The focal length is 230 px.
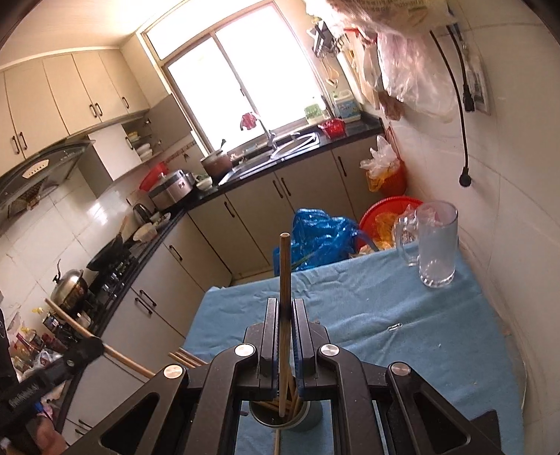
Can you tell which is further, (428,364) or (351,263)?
(351,263)

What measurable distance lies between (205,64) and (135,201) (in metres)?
1.348

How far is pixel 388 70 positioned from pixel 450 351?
584 millimetres

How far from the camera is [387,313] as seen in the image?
37.4 centimetres

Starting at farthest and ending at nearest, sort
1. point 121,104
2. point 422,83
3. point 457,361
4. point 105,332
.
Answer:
point 121,104 → point 105,332 → point 422,83 → point 457,361

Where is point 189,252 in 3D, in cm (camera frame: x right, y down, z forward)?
(-63.4, 16.6, 151.1)

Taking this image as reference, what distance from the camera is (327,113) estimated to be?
1.631 metres

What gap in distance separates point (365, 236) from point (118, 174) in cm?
162.2

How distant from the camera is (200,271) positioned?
156.0 centimetres

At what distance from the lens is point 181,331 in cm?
118.8

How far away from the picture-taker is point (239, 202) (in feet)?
4.997

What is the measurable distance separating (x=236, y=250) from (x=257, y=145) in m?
0.915

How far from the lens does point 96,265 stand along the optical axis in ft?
3.486

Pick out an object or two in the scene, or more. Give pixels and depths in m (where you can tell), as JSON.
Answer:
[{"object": "empty glass mug", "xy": [434, 244]}, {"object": "blue-clothed table", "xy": [397, 345], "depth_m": 0.314}]

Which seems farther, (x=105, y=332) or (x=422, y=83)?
(x=105, y=332)

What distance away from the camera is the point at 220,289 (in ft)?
2.183

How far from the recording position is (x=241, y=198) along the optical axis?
150.7 cm

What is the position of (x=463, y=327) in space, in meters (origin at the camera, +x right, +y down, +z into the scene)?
(0.316, 0.163, 0.269)
